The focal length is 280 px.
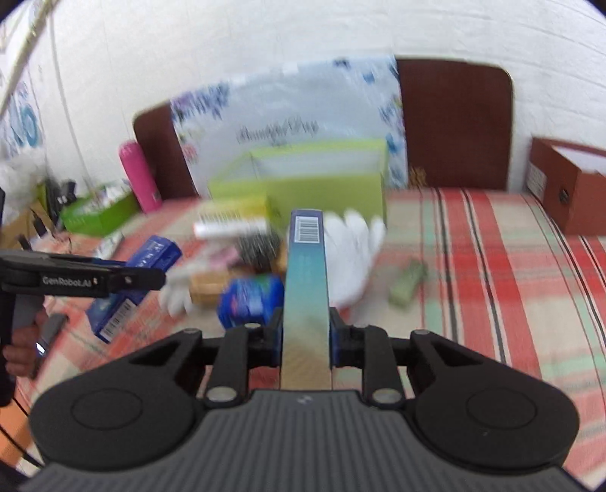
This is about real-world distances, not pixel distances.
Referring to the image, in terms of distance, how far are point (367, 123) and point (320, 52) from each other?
0.16 meters

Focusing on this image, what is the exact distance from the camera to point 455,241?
1.157 feet

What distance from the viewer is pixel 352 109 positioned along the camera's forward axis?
0.46m

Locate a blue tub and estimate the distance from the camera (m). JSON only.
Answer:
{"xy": [250, 303], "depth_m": 0.258}

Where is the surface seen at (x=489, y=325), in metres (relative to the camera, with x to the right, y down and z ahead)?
(0.195, 0.085, 0.239)

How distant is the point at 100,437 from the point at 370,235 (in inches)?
12.11

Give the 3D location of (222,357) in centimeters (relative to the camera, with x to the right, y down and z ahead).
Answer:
(-2.3, 3.2, 7.3)

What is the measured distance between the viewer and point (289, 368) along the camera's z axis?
0.09m

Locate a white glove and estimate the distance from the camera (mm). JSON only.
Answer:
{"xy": [352, 246], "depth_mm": 296}

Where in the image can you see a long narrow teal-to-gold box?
(306, 288)

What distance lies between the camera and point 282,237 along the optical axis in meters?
0.46

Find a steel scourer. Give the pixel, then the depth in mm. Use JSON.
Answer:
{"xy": [258, 250], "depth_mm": 329}

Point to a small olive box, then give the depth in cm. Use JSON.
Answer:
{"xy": [409, 284], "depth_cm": 28.7}

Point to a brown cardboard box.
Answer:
[561, 189]

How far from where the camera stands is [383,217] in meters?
0.39

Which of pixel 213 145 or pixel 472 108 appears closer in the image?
pixel 472 108

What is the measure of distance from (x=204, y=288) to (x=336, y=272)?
0.16 meters

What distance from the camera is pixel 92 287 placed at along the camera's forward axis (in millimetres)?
134

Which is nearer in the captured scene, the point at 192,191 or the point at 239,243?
the point at 239,243

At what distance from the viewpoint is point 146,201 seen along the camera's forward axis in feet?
2.14

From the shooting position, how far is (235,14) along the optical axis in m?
0.41

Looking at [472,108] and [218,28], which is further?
[218,28]

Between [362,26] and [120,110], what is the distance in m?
0.66
